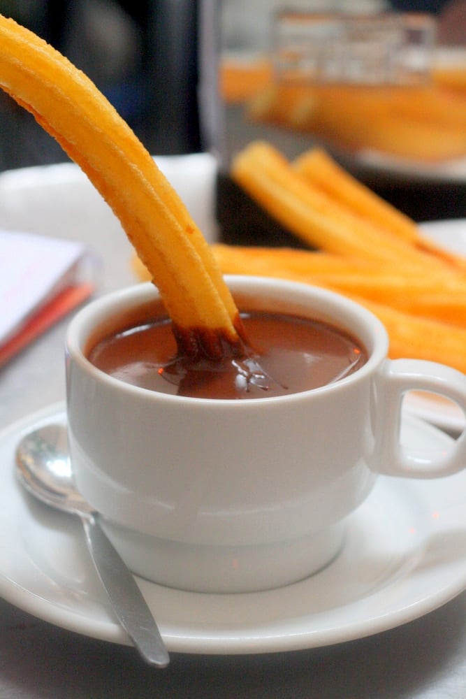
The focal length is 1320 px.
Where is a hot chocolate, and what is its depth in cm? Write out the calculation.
Position in the image: (232, 377)
Edge pixels: (91, 361), (366, 356)
Span in the image = √((366 − 91)² + (361 − 356)²) = 275 px
True span ≈ 7.1 cm
Distance from the camera = focal length × true span ÷ span in the image = 1320 × 7.1 ÷ 275 = 34.1 cm
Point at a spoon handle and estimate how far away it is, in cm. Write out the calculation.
Position in the image: (125, 595)
Edge pixels: (84, 517), (161, 667)
Span in the image = √((161 − 84)² + (667 − 517)²) = 169 px
True span ≈ 3.9 cm
Distance from the camera = focal length × true span ÷ span in the image = 1320 × 3.9 ÷ 169 = 30.5 cm
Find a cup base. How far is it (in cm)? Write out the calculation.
Position in the image: (226, 560)
Edge pixels: (121, 556), (330, 560)
Span in the image = √((330 − 121)² + (560 − 556)²) = 209 px
True span ≈ 5.1 cm
Distance from the camera = focal length × true span ÷ span in the image = 1320 × 5.1 ÷ 209 = 32.2 cm
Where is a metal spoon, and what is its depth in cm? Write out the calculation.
Position in the image: (108, 563)
Edge pixels: (31, 433), (165, 665)
Span in the image = √((165 − 31)² + (665 − 433)²) = 268 px
True span ≈ 7.1 cm
Distance from the camera = focal length × true span ÷ span in the image = 1320 × 7.1 ÷ 268 = 35.0 cm
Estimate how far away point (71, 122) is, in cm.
30.8
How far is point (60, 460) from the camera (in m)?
0.37
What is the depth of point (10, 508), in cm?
35.1
